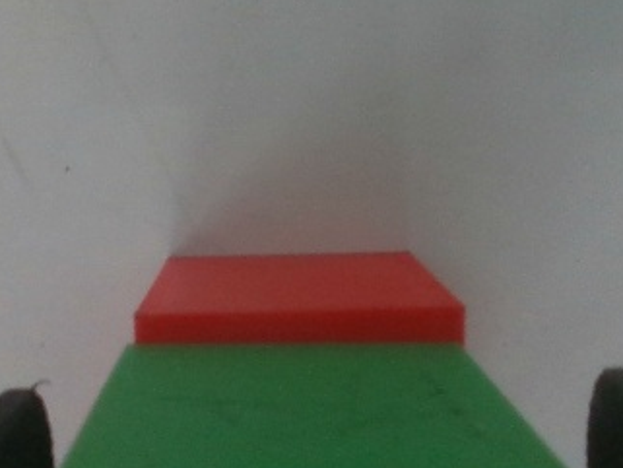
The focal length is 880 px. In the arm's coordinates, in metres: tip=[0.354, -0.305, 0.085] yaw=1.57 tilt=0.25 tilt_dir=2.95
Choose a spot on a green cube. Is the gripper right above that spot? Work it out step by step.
Green cube: pixel (264, 457)
Where the gripper would land: (330, 433)
Error right in the image ~ -0.009 m
Error up in the image ~ 0.006 m, ignoring height (the point only appears below the landing spot because of the viewpoint)
Image right, in the arm's axes = (cos(yaw), sin(yaw)) = (cos(1.57), sin(1.57)) = (0.001, 1.000)
Image up, in the arm's axes = (-sin(yaw), cos(yaw)) = (-1.000, 0.001)
Move = error right * image right + error up * image up = -0.009 * (0.001, 1.000) + 0.006 * (-1.000, 0.001) = (-0.006, -0.009) m
Goal = tip + move = (0.354, -0.305) + (-0.006, -0.009) = (0.348, -0.314) m
Distance to move = sqrt((-0.006)**2 + (-0.009)**2) = 0.011 m
Lined up (within 0.02 m)? 0.011 < 0.02, so yes
